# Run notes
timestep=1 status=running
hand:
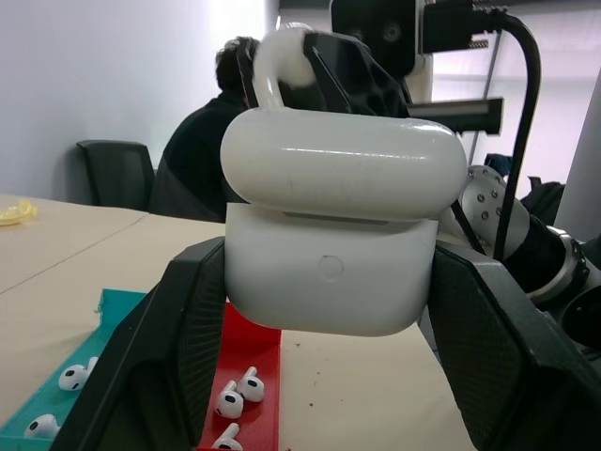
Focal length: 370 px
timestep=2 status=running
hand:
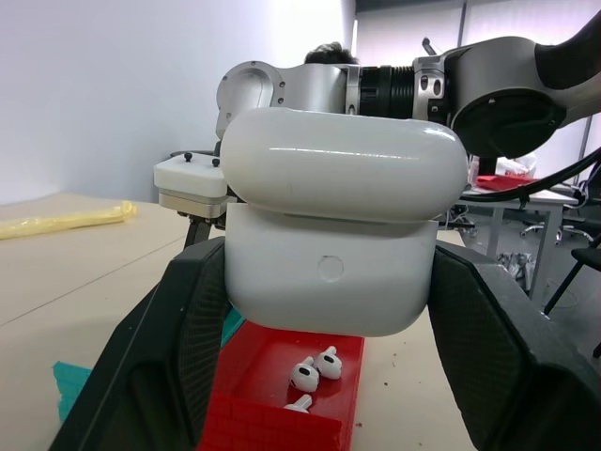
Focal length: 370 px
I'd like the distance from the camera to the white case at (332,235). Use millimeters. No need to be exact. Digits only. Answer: 85
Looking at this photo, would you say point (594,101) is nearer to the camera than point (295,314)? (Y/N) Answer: N
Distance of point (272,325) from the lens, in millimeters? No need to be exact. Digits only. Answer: 94
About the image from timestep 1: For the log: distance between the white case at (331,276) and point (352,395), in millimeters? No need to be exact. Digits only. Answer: 242
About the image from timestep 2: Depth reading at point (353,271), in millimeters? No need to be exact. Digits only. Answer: 85
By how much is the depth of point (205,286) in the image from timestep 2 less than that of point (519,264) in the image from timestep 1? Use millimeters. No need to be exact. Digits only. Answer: 172
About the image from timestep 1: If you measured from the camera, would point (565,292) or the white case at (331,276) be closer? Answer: white case at (331,276)
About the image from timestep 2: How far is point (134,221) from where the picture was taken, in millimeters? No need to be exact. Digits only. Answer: 643
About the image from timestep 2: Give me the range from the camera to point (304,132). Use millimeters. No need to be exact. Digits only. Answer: 78
